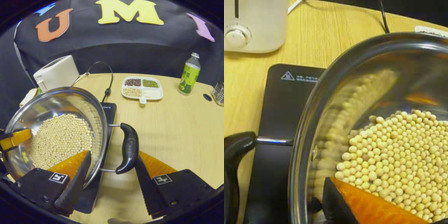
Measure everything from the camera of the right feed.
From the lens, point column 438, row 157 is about 21 centimetres away.
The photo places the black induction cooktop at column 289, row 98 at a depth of 21 centimetres.
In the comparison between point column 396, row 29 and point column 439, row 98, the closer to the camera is point column 439, row 98.
